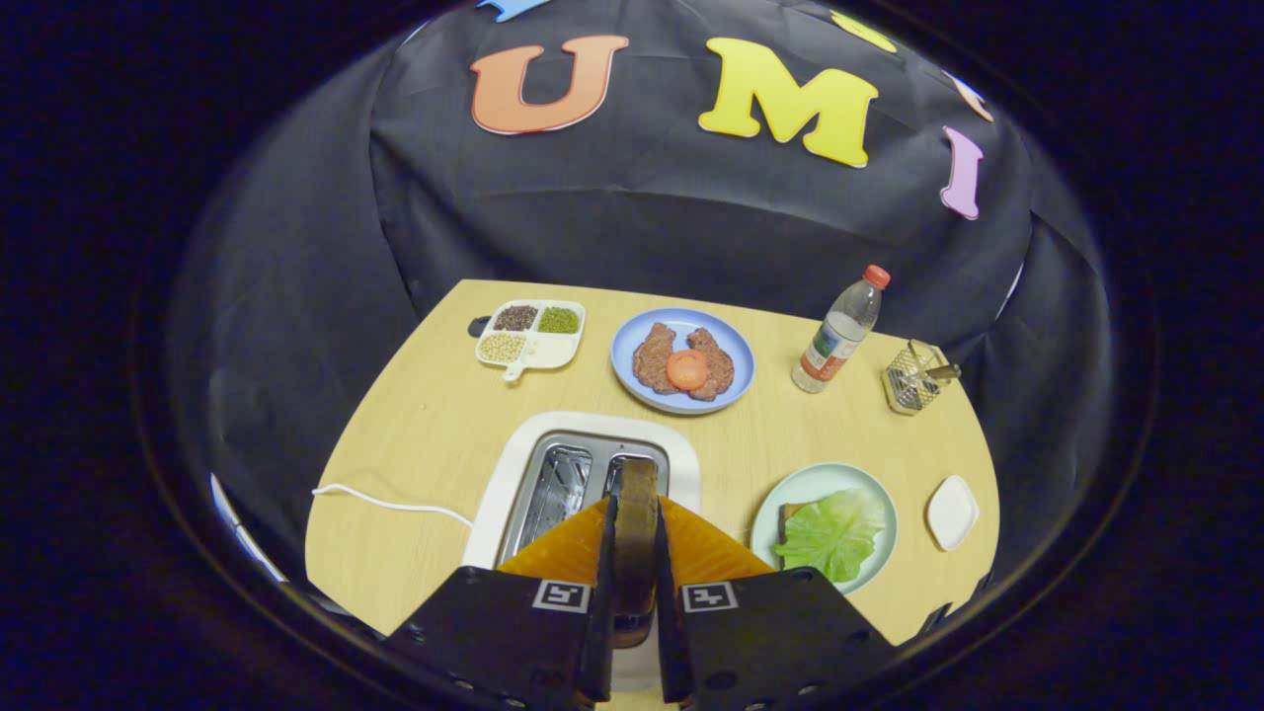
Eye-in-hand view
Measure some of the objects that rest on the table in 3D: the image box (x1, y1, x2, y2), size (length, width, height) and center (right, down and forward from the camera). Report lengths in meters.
white divided tray: [475, 299, 586, 382], [0.155, 0.125, 0.023], [-0.148, -0.011, 0.452] m

